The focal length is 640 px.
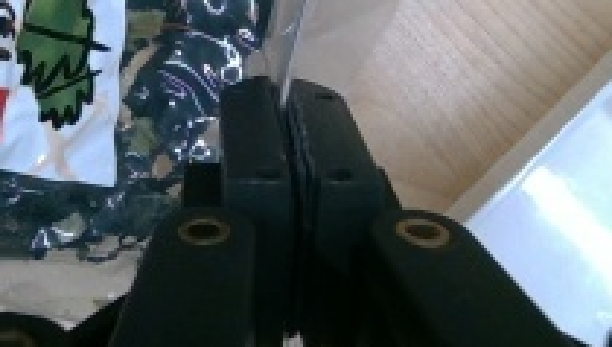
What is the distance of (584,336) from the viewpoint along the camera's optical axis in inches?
9.37

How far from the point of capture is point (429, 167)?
23.3 centimetres

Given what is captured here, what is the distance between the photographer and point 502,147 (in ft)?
0.776

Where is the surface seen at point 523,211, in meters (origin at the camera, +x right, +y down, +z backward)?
(0.074, 0.012, -0.233)

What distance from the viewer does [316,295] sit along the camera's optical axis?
8.5 centimetres

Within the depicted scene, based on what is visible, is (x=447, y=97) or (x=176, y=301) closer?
(x=176, y=301)

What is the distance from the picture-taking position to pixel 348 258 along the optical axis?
0.274 feet

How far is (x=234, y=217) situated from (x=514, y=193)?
0.576ft

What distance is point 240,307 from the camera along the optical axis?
2.47 inches

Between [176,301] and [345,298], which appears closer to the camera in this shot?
[176,301]

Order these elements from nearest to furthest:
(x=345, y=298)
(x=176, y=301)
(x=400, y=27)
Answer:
(x=176, y=301), (x=345, y=298), (x=400, y=27)

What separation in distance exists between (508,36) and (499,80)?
1.6 centimetres

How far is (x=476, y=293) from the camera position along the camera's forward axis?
2.65 inches

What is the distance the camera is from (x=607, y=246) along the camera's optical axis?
0.239m

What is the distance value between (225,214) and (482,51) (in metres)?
0.181

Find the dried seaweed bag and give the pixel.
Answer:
(24, 33)

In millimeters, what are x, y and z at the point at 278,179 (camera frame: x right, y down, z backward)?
(-4, 1, -82)

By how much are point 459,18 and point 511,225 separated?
0.075 metres
